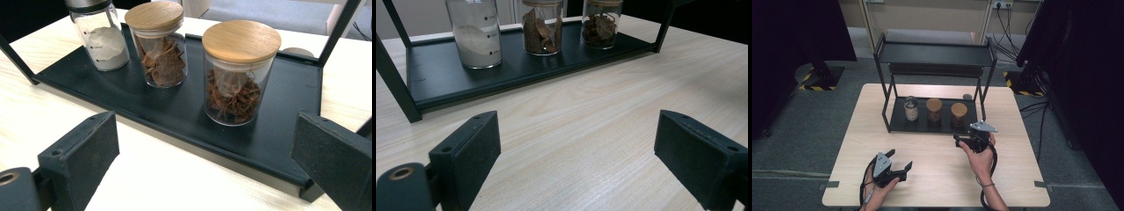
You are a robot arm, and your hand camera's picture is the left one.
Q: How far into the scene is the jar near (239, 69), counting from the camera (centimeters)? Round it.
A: 16 centimeters
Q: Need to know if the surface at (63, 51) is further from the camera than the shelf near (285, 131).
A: yes
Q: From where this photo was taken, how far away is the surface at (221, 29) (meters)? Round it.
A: 0.18 meters
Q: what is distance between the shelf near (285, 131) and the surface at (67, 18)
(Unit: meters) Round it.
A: 0.56 meters
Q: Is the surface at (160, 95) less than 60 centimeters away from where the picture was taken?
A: yes
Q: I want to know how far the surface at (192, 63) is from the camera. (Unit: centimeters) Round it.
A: 29 centimeters
